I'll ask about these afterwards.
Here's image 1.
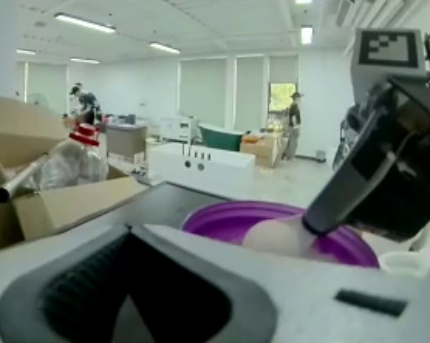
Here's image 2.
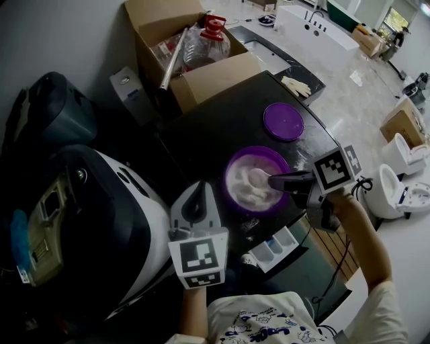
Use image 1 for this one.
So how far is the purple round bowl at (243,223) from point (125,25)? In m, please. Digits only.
4.33
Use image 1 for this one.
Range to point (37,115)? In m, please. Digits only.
1.01
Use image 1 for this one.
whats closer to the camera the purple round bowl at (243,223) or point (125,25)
purple round bowl at (243,223)
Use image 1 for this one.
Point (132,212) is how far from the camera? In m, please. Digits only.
0.53
